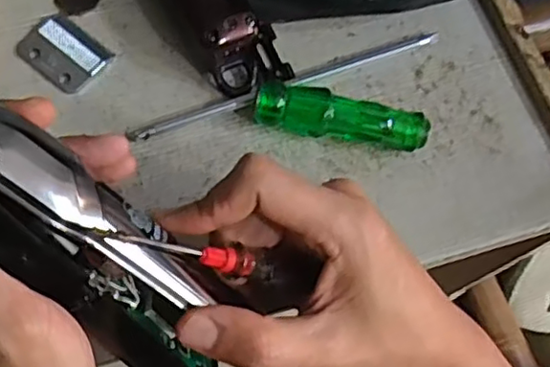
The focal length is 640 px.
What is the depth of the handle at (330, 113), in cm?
35.0
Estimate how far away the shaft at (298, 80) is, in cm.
36.5
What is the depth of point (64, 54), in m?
0.367
